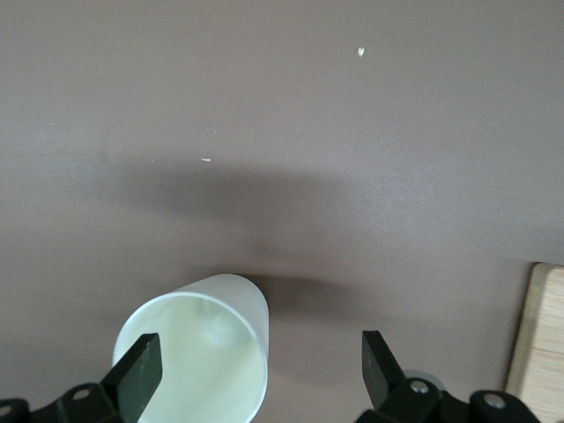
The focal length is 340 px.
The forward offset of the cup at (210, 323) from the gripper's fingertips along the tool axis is 77mm.
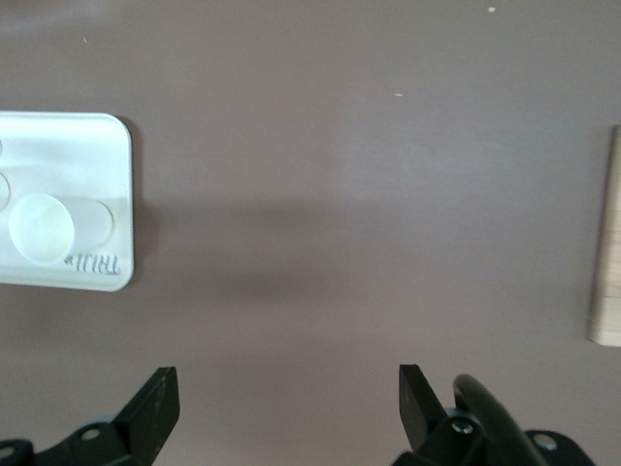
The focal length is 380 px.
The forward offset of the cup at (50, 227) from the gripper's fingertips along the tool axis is 276mm.
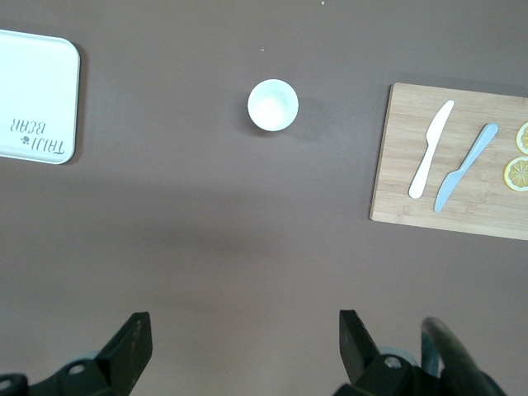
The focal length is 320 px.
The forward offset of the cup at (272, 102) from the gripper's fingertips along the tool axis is 379mm.
